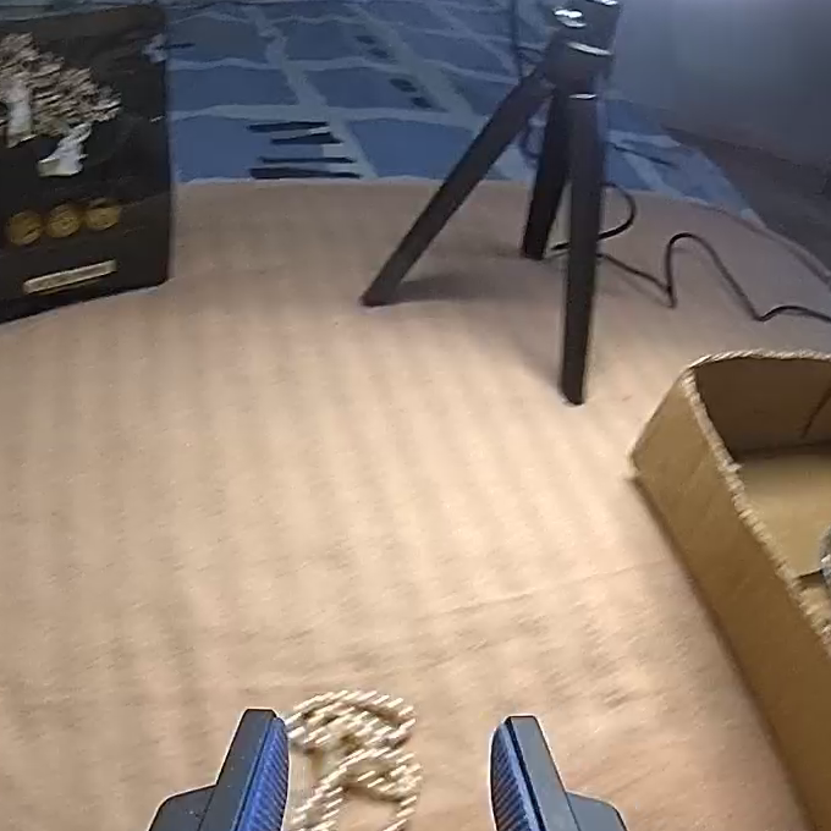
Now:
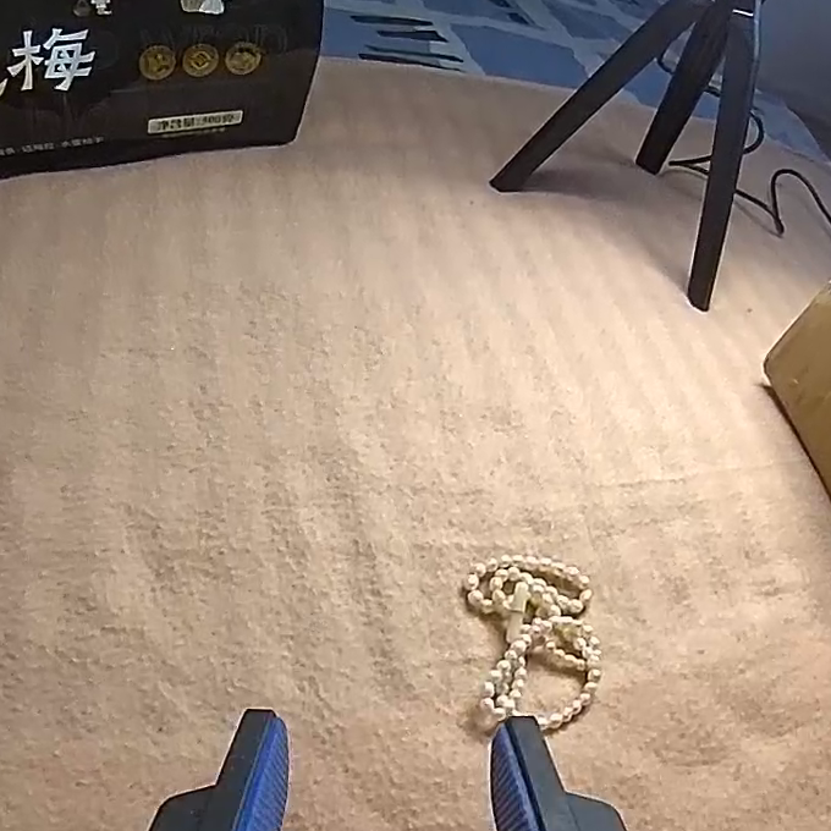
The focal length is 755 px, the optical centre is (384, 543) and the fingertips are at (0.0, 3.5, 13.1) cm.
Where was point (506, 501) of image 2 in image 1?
[333, 640]
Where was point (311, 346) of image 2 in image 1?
[157, 502]
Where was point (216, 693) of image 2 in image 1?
[66, 826]
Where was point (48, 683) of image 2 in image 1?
out of view
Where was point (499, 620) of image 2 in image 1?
[317, 755]
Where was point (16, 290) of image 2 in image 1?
out of view
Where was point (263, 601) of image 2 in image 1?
[106, 747]
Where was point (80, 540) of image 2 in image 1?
out of view
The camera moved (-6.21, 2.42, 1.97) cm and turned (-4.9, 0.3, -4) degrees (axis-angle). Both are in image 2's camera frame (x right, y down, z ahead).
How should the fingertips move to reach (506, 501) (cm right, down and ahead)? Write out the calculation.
Same point in image 1: (333, 640)
Lens distortion: small
Without the rotation = (333, 640) rotated by (4.9, -0.3, 4) degrees = (325, 571)
Disparity in x = 325 - 506 = -181 px
Pixels from centre = 325 - 384 = -59 px
Depth = (focal length × move right - pixels from centre × move ahead) / disparity = (755 × (-6.21) - (-59) × 1.97) / (-181) = (-4688.55 - (-116.23)) / (-181) = -4572.32 / (-181) = 25.3 cm
Right of the camera = (x - centre x) × depth / focal length = (506 - 384) × 25.3 / 755 = 4.1 cm
Down from the camera = (y - centre y) × depth / focal length = (501 - 543) × 25.3 / 755 = -1.4 cm
From the fingertips = (right, down, depth) - fingertips = (4.1, -1.4, 25.3) - (0.0, 3.5, 13.1) = (4.1, -4.9, 12.2) cm
Between the fingers? no
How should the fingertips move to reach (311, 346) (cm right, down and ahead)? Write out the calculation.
Same point in image 1: (157, 502)
Lens distortion: small
Without the rotation = (157, 502) rotated by (4.9, -0.3, 4) degrees = (156, 421)
Disparity in x = 156 - 311 = -155 px
Pixels from centre = 156 - 384 = -228 px
Depth = (focal length × move right - pixels from centre × move ahead) / disparity = (755 × (-6.21) - (-228) × 1.97) / (-155) = (-4688.55 - (-449.16)) / (-155) = -4239.39 / (-155) = 27.4 cm
Right of the camera ≈ -2.7 cm
Down from the camera ≈ -7.4 cm
From the fingertips = (right, down, depth) - fingertips = (-2.7, -7.4, 27.4) - (0.0, 3.5, 13.1) = (-2.7, -10.9, 14.3) cm
Between the fingers? no
